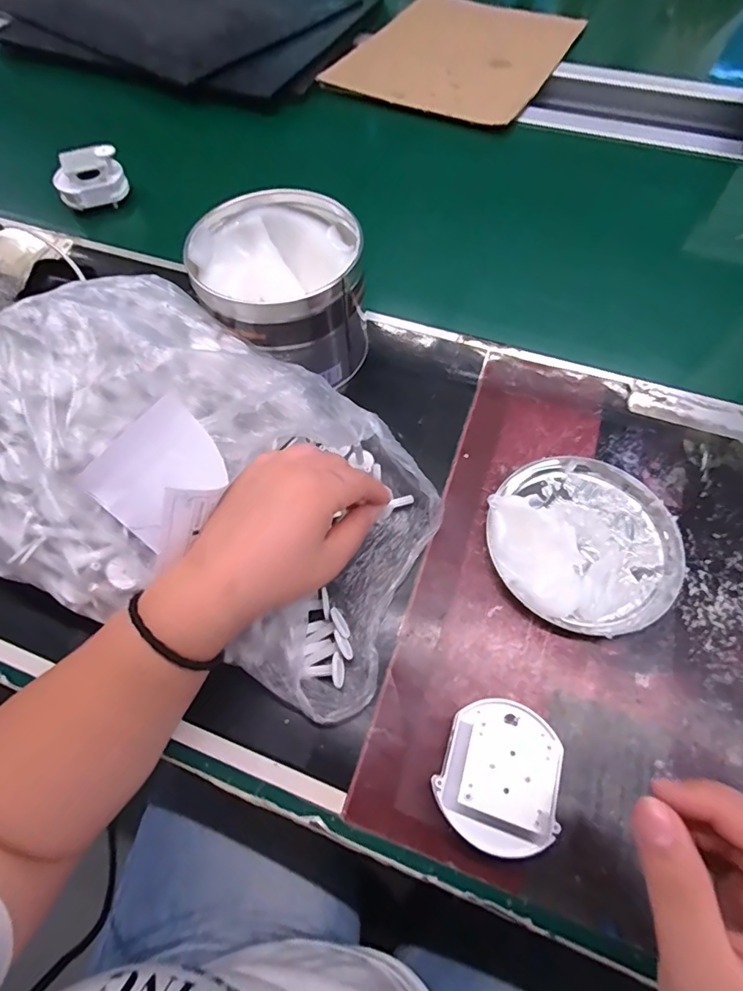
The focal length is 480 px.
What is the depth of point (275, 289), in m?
0.341
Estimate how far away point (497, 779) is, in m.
0.236
